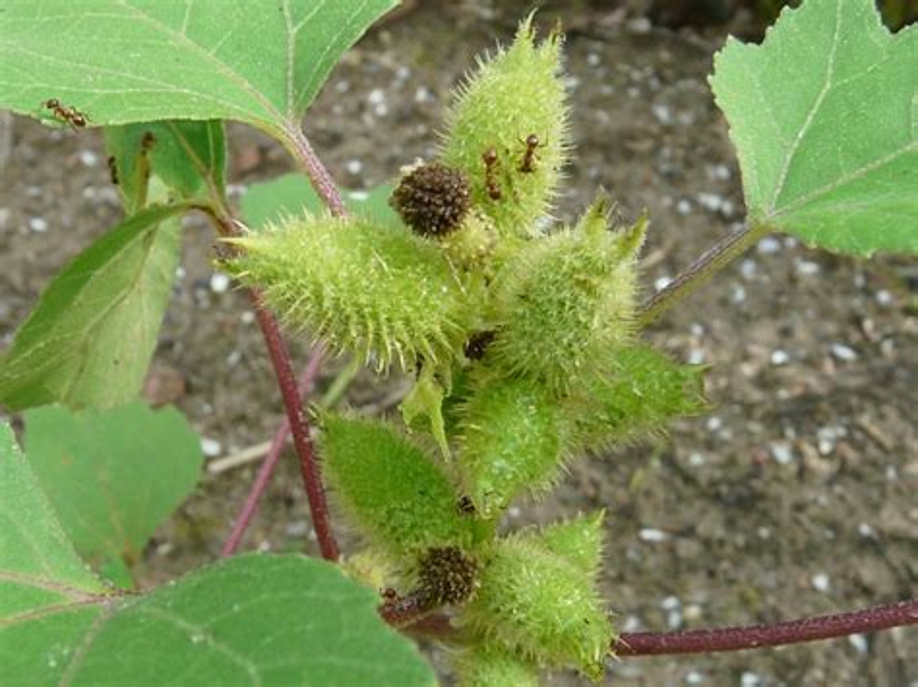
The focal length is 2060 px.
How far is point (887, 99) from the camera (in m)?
0.190
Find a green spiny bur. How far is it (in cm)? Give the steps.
Position in the image: (361, 287)
Opposite edges: (231, 240), (469, 324)
Apparent span = √((469 − 231)² + (324 − 240)²) = 252 px
Real span ≈ 2.1 cm
Depth = focal length × real span / apparent span = 2060 × 2.1 / 252 = 17.2 cm
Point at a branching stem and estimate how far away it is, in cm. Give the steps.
Position in the image: (702, 271)
Opposite edges: (638, 320), (765, 225)
Apparent span = √((765 − 638)² + (320 − 225)²) = 159 px
Real span ≈ 1.4 cm
Depth = focal length × real span / apparent span = 2060 × 1.4 / 159 = 18.1 cm
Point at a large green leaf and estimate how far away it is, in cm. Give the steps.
Position in the image: (113, 473)
Opposite edges: (30, 457), (194, 486)
Apparent span = √((194 − 30)² + (486 − 457)²) = 167 px
Real span ≈ 2.3 cm
Depth = focal length × real span / apparent span = 2060 × 2.3 / 167 = 28.4 cm
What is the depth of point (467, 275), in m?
0.175
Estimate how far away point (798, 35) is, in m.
0.196
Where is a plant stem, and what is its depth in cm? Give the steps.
Position in the image: (287, 401)
Opposite edges: (214, 208), (337, 556)
Apparent span = √((337 − 214)² + (556 − 208)²) = 369 px
Real span ≈ 3.7 cm
Depth = focal length × real span / apparent span = 2060 × 3.7 / 369 = 20.7 cm
